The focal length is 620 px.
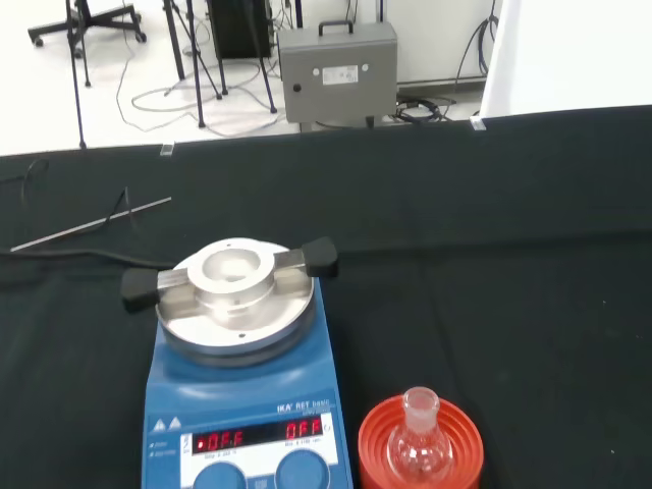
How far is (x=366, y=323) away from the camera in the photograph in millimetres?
652

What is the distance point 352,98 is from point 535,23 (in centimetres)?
88.1

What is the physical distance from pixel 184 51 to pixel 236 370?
273.0 centimetres

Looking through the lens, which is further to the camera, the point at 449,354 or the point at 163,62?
the point at 163,62

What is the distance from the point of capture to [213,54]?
296.5 cm

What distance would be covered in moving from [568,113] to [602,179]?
205mm

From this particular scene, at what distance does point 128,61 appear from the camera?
3.10 metres

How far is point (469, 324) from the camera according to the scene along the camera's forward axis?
0.64 metres

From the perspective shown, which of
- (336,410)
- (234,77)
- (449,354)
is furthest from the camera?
(234,77)

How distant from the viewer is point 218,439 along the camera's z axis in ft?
1.62

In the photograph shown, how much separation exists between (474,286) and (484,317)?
0.05 m

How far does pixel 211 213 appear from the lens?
0.84 metres

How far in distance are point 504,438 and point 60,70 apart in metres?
3.04

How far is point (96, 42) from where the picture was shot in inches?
130.77

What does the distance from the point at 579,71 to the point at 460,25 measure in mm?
1186

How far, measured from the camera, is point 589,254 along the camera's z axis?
0.72 metres

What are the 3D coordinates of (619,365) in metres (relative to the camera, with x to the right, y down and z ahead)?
(0.273, 0.113, 0.591)

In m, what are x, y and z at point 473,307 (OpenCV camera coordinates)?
(0.154, 0.066, 0.663)

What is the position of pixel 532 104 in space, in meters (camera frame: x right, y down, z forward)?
(0.515, -0.358, 1.587)

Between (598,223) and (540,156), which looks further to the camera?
(540,156)

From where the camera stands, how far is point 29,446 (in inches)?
21.77

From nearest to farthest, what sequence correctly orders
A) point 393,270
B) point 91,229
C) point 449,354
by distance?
point 449,354
point 393,270
point 91,229
